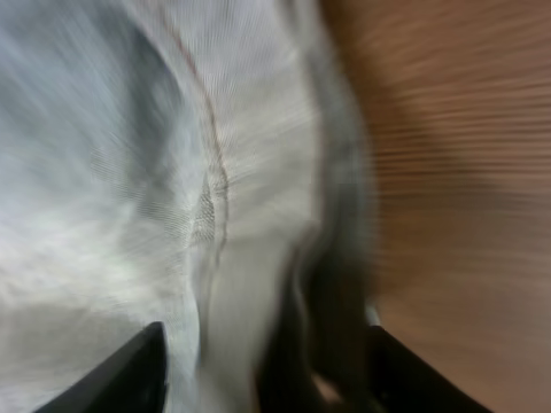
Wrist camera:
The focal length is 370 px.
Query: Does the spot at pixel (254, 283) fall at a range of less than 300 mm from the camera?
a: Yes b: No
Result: a: Yes
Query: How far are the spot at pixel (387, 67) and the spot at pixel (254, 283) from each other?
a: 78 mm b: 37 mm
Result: a: 78 mm
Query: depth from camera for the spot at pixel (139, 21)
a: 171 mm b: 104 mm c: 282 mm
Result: b: 104 mm
